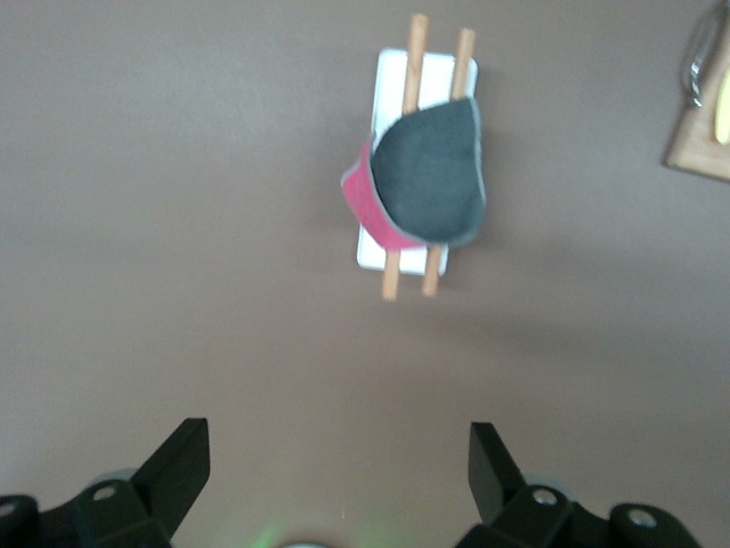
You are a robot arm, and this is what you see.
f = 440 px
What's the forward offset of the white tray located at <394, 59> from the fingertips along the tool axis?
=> Something like 33.9 centimeters.
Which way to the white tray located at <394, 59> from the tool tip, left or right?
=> Going by the photo, right.
